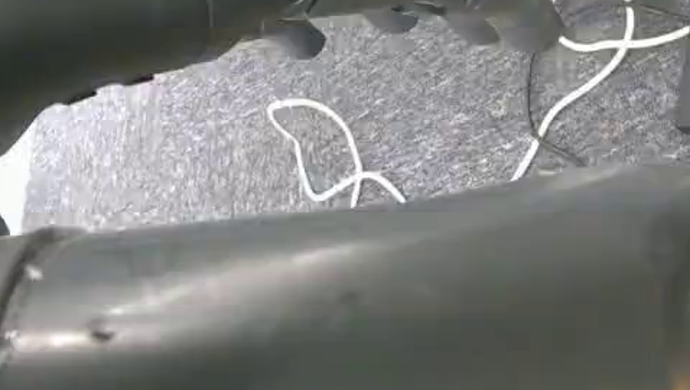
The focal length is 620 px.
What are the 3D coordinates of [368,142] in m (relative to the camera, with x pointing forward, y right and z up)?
(0.837, 0.034, 0.072)

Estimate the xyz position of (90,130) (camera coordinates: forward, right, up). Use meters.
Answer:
(1.470, -0.587, 0.150)

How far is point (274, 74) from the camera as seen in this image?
1016 millimetres

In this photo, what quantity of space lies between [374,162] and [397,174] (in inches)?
1.88

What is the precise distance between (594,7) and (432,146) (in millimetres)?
245

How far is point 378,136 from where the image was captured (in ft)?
2.710

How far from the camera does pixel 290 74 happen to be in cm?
98.6

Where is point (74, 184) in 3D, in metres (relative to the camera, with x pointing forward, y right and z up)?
(1.466, -0.618, 0.026)

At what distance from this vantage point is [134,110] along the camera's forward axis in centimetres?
133.6

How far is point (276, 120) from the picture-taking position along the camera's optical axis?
98.4 centimetres

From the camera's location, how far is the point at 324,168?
0.891 metres

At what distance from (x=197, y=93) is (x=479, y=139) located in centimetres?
64.7

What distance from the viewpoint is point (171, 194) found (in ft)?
3.807

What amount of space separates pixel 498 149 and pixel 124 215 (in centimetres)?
84.8

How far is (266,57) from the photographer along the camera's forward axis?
3.416 ft

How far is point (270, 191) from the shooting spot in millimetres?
964
